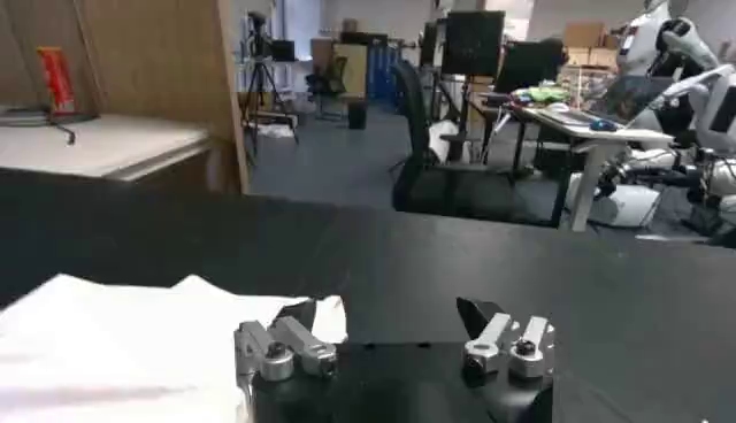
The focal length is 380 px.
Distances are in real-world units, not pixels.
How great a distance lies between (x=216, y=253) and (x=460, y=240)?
0.335 m

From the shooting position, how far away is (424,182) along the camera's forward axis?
165.0 cm

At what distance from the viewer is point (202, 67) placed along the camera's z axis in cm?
138.5

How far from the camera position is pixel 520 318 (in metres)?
0.391

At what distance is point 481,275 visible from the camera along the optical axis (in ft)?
1.530

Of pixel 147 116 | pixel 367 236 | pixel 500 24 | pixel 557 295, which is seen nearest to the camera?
pixel 557 295

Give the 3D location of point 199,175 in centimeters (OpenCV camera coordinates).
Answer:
(-59.9, -14.5, 130.7)

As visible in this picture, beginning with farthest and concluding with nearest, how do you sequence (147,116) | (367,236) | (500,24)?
(500,24)
(147,116)
(367,236)

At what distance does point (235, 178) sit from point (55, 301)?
3.242ft

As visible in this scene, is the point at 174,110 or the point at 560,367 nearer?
the point at 560,367

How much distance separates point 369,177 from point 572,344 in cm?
314.2

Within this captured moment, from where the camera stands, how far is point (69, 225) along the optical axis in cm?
53.8

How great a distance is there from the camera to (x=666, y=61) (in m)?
2.687

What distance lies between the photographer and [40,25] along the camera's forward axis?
1.448 m

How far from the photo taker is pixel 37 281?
0.414m

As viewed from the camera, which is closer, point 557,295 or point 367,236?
point 557,295

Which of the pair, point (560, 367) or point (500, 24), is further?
point (500, 24)

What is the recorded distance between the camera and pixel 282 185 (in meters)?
3.185

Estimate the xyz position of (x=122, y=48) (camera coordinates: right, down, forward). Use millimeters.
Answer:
(-936, -633, 1397)

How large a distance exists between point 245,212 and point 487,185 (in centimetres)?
141.8

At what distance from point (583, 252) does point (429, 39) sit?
10.603ft

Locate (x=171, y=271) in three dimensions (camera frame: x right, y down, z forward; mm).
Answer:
(-235, 65, 441)

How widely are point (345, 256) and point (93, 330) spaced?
10.77 inches
